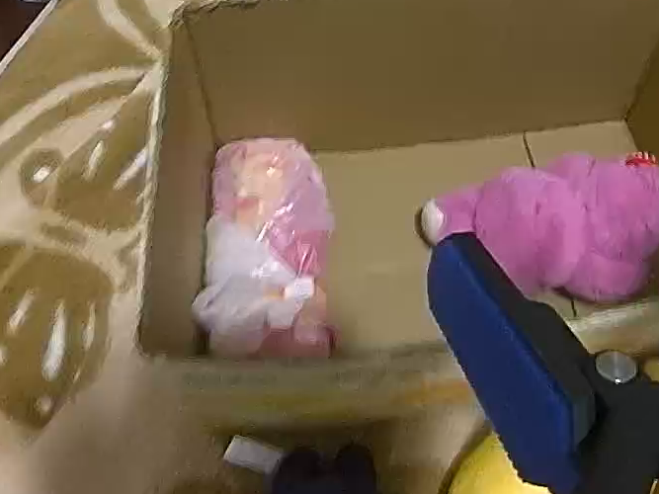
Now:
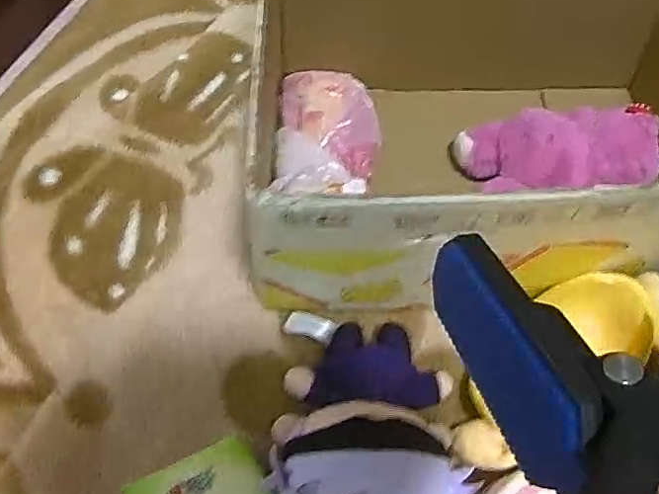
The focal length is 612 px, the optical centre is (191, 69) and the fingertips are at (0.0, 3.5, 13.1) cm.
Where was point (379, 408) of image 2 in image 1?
out of view
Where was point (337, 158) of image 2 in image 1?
[277, 255]
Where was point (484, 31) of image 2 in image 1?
[450, 78]
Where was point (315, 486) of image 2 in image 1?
out of view
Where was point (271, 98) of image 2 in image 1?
[198, 182]
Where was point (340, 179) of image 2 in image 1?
[281, 281]
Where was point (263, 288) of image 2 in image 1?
[197, 414]
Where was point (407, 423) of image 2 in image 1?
out of view
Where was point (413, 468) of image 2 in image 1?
out of view
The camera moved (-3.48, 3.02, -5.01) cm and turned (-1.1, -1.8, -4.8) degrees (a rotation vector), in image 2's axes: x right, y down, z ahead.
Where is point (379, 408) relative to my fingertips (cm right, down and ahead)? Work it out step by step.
In image 1: out of view, so can't triangulate
Depth by eye: about 20.2 cm
Right of the camera: about 7.3 cm
Down from the camera: about 13.1 cm
From the fingertips = (right, down, depth) - fingertips = (7.3, 13.1, 20.2) - (0.0, 3.5, 13.1) = (7.3, 9.6, 7.1) cm
If I closed now, would that point be between the fingertips? no
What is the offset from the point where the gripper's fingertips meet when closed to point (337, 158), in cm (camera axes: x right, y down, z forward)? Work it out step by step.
In image 1: (277, 255)
Lens distortion: small
Corrected for the turn = (277, 255) rotated by (1.1, 1.8, 4.8) degrees = (281, 250)
Parallax in y = 250 - 158 = 92 px
Pixels from centre = 250 - 69 = 181 px
Depth = (focal length * move down - pixels from centre * move ahead) / parallax = (612 * 3.02 - 181 * (-5.01)) / 92 = (1848.24 - (-906.81)) / 92 = 2755.05 / 92 = 29.9 cm
Right of the camera: about 7.4 cm
Down from the camera: about 4.5 cm
From the fingertips = (right, down, depth) - fingertips = (7.4, 4.5, 29.9) - (0.0, 3.5, 13.1) = (7.4, 1.0, 16.8) cm
If I closed now, would that point be between the fingertips? no
